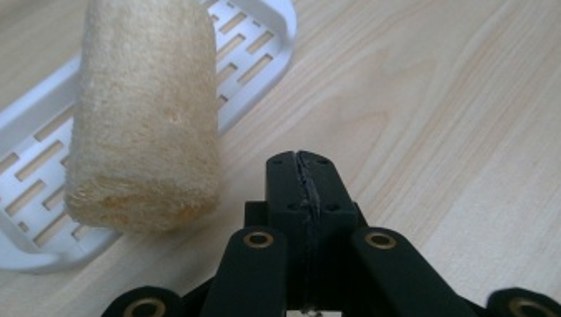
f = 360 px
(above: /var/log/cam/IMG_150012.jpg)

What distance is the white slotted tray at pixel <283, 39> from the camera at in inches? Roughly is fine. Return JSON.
{"estimate_in": 7}
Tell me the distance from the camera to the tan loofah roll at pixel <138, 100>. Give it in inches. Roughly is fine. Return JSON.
{"estimate_in": 4}
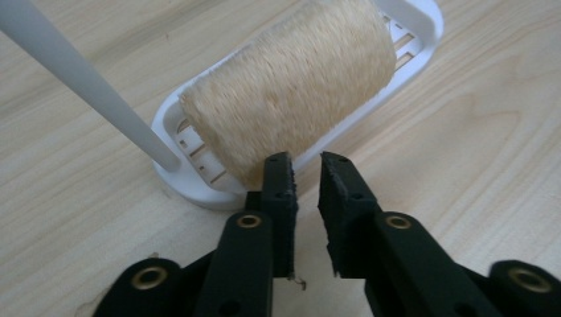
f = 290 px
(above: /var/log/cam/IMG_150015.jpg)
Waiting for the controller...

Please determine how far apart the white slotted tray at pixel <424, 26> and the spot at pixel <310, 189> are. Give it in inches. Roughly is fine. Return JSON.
{"estimate_in": 4}
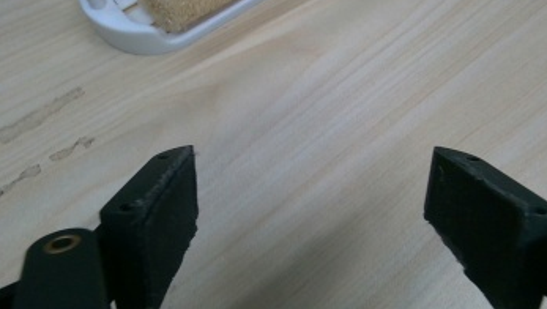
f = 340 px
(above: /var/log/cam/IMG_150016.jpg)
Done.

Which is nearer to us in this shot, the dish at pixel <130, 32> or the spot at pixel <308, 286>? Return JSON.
{"estimate": "spot at pixel <308, 286>"}
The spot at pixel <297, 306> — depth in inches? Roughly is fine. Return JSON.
{"estimate_in": 5}
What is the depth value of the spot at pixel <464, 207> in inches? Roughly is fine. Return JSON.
{"estimate_in": 3}
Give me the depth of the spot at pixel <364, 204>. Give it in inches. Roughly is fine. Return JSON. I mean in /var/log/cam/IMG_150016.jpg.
{"estimate_in": 5}
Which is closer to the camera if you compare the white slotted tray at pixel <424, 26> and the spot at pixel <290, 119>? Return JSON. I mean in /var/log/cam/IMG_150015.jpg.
{"estimate": "spot at pixel <290, 119>"}
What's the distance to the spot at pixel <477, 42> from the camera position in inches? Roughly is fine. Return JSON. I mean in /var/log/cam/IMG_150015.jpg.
{"estimate_in": 6}
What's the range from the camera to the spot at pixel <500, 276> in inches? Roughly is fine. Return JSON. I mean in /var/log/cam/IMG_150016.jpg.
{"estimate_in": 3}
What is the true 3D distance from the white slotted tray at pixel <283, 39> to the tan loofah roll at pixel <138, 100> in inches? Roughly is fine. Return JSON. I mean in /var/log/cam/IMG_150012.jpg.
{"estimate_in": 3}
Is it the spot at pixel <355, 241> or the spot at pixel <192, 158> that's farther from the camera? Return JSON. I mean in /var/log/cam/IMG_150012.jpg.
{"estimate": "spot at pixel <192, 158>"}
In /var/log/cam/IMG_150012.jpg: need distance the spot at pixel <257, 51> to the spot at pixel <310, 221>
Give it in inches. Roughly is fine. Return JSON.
{"estimate_in": 5}
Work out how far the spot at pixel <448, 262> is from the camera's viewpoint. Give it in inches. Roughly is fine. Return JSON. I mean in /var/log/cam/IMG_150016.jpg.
{"estimate_in": 5}
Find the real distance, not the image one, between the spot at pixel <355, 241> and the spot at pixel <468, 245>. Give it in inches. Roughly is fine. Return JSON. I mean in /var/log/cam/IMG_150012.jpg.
{"estimate_in": 4}
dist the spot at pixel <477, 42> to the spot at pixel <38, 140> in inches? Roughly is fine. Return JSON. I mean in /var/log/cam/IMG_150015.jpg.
{"estimate_in": 10}
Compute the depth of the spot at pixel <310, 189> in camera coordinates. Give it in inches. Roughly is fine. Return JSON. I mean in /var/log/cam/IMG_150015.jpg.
{"estimate_in": 5}
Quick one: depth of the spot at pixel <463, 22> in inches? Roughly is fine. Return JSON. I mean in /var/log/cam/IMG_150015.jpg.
{"estimate_in": 7}
